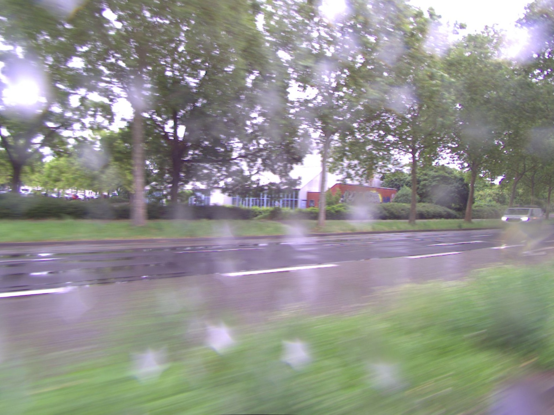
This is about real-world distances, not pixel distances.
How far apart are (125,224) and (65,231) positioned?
2648mm

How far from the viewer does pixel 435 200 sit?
166 ft

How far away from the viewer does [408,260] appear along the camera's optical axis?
9431 millimetres

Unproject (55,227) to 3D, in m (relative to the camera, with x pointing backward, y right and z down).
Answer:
(-13.55, -9.11, 0.78)

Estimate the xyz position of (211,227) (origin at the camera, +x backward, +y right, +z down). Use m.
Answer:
(-17.12, -3.34, 0.98)

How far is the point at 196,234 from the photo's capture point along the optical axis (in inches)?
584

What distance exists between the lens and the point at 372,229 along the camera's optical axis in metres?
21.5

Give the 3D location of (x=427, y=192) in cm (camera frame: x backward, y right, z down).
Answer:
(-5013, 2156, -200)

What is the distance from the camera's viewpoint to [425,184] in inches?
1973

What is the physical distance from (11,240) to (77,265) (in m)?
5.63

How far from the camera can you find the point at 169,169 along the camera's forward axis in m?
26.8

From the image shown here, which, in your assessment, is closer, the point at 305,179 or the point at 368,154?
the point at 368,154

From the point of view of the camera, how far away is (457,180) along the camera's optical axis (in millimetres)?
49842

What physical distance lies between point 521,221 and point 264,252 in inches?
1196

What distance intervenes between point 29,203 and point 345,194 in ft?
108

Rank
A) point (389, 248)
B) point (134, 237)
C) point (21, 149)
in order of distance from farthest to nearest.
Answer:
point (21, 149), point (134, 237), point (389, 248)

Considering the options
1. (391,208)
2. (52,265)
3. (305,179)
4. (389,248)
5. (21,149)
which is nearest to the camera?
(52,265)

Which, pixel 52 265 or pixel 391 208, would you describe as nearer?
pixel 52 265

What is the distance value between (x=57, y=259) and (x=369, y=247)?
9.44 meters

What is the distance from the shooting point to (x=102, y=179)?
3675 cm

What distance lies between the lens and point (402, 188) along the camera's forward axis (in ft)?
158

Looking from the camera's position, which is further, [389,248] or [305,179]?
[305,179]

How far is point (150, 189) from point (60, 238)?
19.8 metres
